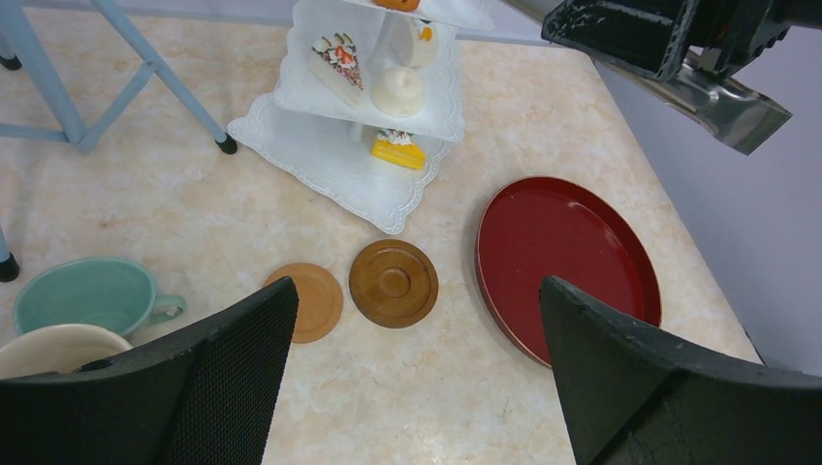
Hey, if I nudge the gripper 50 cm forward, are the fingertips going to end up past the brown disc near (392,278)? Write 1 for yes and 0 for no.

1

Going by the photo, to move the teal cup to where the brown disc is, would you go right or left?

right

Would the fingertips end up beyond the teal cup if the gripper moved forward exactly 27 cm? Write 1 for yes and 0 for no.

1

